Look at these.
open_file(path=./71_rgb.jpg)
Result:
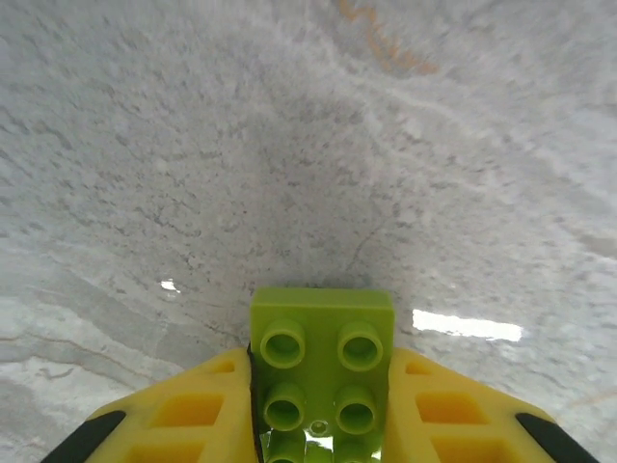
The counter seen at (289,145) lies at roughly 0.091 m from the camera.
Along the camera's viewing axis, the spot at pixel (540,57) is 0.087 m out.
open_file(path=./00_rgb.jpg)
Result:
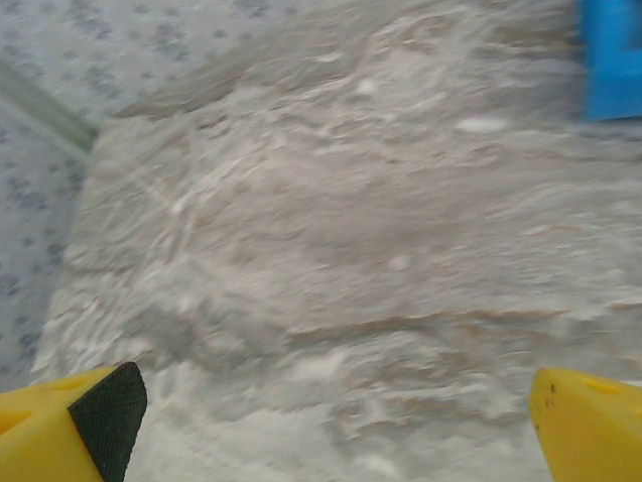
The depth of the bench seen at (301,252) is 0.292 m.
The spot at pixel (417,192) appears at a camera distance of 0.271 m.
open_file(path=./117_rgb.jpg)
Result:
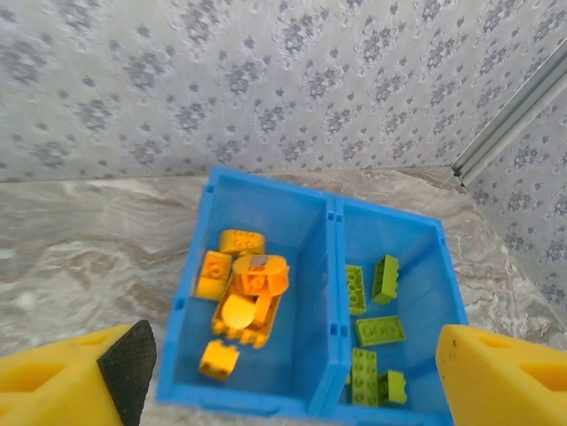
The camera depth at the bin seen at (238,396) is 0.320 m.
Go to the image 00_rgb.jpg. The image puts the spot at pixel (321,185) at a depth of 0.314 m.
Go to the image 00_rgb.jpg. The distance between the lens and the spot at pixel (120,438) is 0.086 m.
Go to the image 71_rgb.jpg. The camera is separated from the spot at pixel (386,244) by 0.097 m.
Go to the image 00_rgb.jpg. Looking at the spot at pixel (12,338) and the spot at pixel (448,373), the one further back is the spot at pixel (12,338).
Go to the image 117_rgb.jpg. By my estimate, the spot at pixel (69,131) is 0.428 m from the camera.
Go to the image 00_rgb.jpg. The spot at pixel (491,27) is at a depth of 0.309 m.
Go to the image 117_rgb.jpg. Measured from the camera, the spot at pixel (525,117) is 0.655 m away.
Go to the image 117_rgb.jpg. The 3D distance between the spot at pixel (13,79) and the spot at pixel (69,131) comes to 0.079 m.
